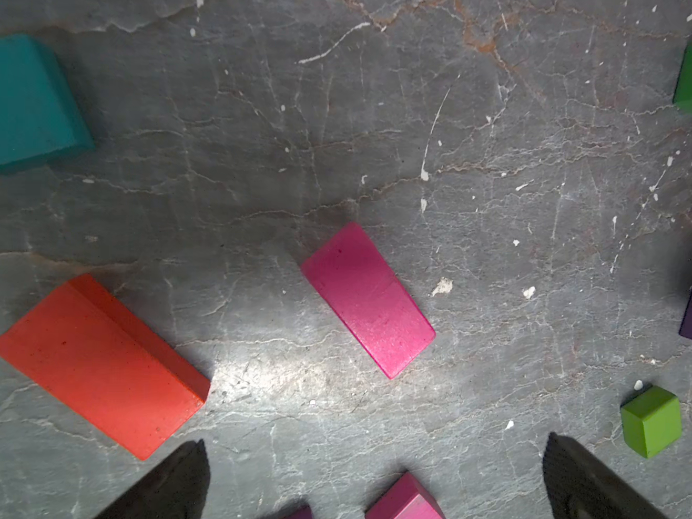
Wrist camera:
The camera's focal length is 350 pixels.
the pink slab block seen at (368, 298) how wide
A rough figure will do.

0.03 m

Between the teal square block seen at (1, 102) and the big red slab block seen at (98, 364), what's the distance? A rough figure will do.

0.08 m

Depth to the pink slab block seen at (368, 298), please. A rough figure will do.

0.15 m

